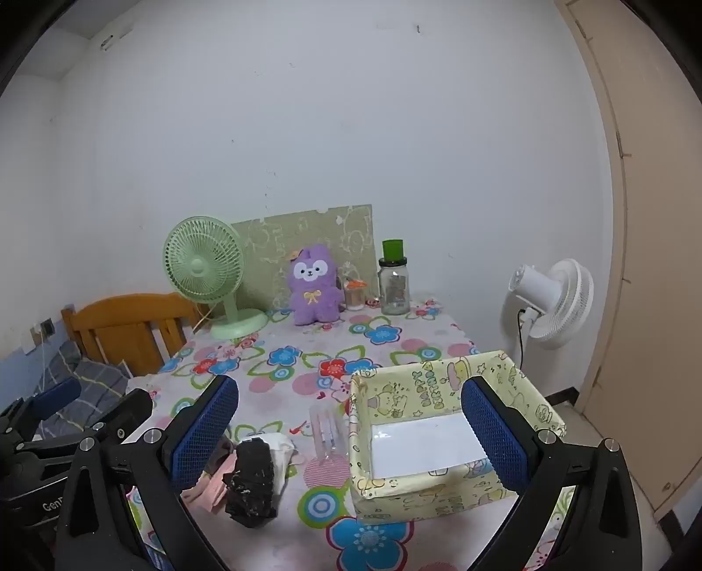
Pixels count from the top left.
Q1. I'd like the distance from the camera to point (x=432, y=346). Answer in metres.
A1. 0.527 m

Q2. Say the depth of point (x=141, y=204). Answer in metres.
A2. 0.696 m

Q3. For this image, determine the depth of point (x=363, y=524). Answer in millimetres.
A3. 200 mm

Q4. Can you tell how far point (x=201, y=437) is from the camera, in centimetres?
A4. 7.0 cm

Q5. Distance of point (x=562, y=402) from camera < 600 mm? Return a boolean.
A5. false

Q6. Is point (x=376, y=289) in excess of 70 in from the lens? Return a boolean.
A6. false

